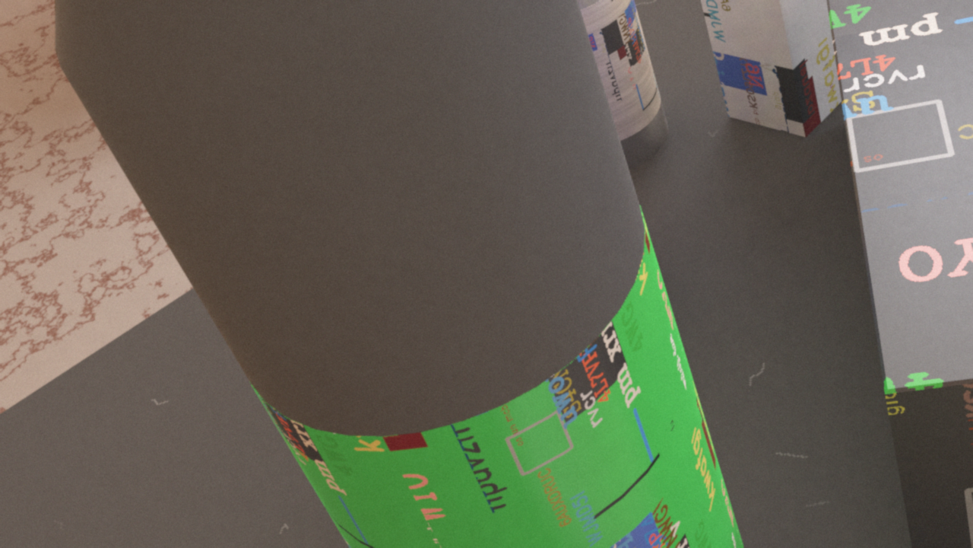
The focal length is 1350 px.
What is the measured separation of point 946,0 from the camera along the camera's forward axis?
0.436 metres

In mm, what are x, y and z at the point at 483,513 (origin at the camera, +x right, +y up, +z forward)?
(-1, -46, 263)

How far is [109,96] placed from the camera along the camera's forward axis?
211 millimetres

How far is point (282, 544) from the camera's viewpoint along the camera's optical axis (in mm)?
453

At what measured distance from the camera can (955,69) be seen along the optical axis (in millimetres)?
408

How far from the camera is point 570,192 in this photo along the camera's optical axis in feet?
0.772

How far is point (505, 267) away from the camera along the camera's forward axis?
231mm

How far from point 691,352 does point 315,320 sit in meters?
0.251

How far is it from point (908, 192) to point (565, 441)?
164 millimetres

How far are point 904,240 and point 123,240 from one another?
1705mm

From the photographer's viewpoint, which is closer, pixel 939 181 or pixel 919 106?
pixel 939 181

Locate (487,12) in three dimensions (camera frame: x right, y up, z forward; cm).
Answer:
(0.0, 4.0, 20.9)

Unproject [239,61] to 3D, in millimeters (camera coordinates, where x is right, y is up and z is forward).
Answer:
(-36, 31, 199)

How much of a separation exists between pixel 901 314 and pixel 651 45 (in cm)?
29.4

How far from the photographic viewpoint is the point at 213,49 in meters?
0.199

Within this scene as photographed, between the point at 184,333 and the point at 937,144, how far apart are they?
0.312m

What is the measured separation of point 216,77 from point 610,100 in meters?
0.339

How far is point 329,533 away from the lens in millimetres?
450

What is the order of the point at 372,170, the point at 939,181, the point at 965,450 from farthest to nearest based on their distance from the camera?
1. the point at 939,181
2. the point at 965,450
3. the point at 372,170

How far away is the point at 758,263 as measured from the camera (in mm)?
484

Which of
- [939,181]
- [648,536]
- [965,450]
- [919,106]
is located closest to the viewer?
[648,536]

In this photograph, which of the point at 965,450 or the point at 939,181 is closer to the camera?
the point at 965,450

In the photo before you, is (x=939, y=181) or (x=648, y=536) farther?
(x=939, y=181)
